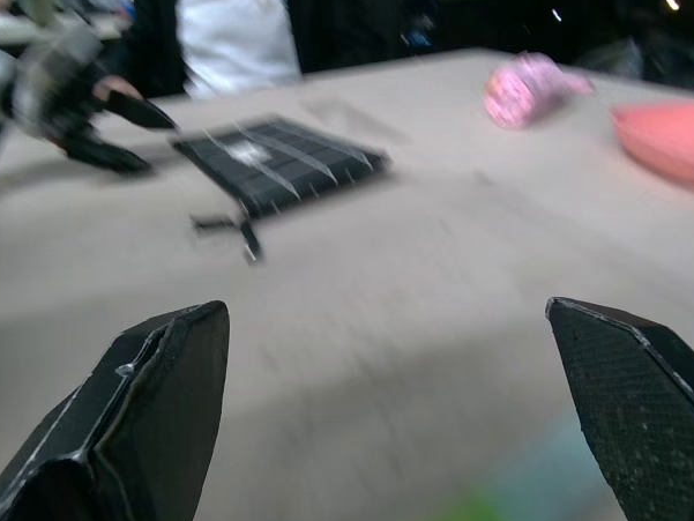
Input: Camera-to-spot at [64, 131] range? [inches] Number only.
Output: 15.9
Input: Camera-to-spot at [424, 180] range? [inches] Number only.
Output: 15.2
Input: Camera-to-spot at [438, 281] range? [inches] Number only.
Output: 10.6
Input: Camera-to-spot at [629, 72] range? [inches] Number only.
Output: 34.9
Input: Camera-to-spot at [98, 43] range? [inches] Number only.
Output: 15.7
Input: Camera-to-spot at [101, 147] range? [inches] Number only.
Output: 16.6
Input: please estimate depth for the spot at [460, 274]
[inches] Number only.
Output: 10.7
